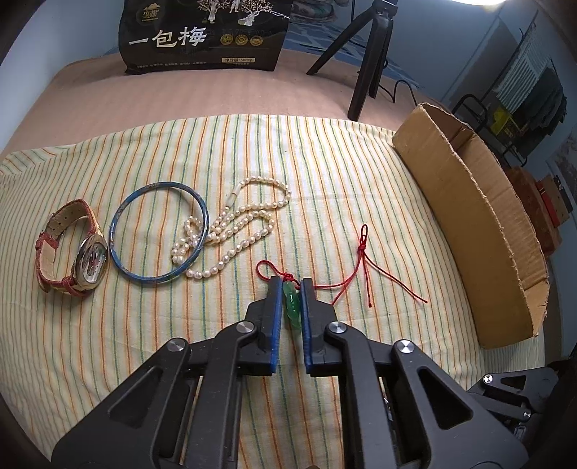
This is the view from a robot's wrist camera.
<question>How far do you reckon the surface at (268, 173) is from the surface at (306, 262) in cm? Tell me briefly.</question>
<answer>Around 7.2 cm, point to point.</answer>
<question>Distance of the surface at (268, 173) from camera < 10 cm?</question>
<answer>nope</answer>
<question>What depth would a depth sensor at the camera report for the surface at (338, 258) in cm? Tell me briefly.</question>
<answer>Around 14.1 cm.</answer>
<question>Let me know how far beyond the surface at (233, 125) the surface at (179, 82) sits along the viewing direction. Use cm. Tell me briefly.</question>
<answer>2.7 cm farther.</answer>
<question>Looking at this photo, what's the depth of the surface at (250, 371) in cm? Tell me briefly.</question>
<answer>6.5 cm from the camera.</answer>
